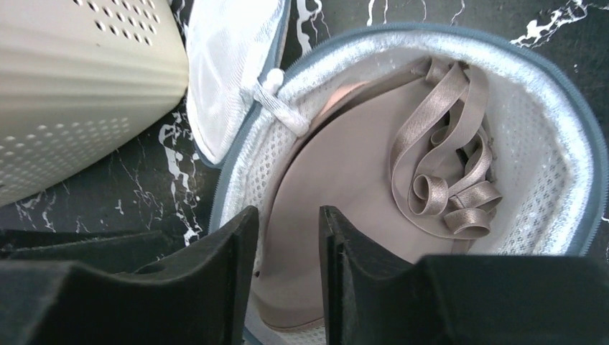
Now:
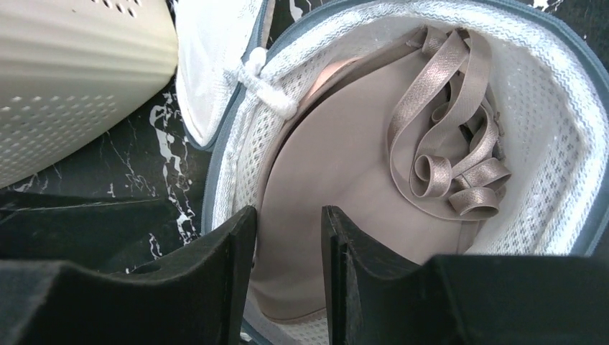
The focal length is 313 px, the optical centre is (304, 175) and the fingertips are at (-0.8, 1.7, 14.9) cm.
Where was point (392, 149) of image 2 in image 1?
[394, 168]
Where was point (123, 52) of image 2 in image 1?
[138, 79]
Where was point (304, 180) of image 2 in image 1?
[310, 194]
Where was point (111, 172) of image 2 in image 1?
[119, 189]
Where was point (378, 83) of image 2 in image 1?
[383, 105]
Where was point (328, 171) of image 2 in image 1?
[333, 187]
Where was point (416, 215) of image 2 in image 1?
[412, 232]
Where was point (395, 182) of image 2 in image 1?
[395, 200]
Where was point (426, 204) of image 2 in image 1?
[423, 221]
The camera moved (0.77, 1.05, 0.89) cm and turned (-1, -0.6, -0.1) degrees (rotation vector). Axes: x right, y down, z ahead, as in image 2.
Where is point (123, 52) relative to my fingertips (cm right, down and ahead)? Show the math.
In image 1: (138, 79)
Lens distortion: small
With the camera's turn undone = (138, 79) rotated by (1, 0.6, 0.1) degrees = (141, 73)
Disparity in y = 73 - 52 = 21 px
Pixels from centre = 73 - 175 = -102 px
Depth = (focal length * move down - pixels from centre * move ahead) / disparity = (313 * 1.05 - (-102) * 0.89) / 21 = (328.65 - (-90.78)) / 21 = 419.43 / 21 = 20.0 cm
Right of the camera: about -11.8 cm
Down from the camera: about -8.0 cm
Offset = (right, down, depth) - fingertips = (-11.8, -8.0, 20.0) - (-0.8, 1.7, 14.9) = (-11.0, -9.7, 5.1) cm
Between the fingers? no
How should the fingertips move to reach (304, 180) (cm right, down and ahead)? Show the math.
In image 1: (310, 194)
Lens distortion: small
With the camera's turn undone = (310, 194) rotated by (1, 0.6, 0.1) degrees = (313, 189)
Disparity in x = 313 - 304 = 9 px, too small to triangulate
Depth: about 15.3 cm
Right of the camera = (x - centre x) * depth / focal length = (304 - 304) * 15.3 / 313 = 0.0 cm
Down from the camera = (y - centre y) * depth / focal length = (180 - 175) * 15.3 / 313 = 0.2 cm
Offset = (right, down, depth) - fingertips = (0.0, 0.2, 15.3) - (-0.8, 1.7, 14.9) = (0.8, -1.5, 0.4) cm
Between the fingers? maybe
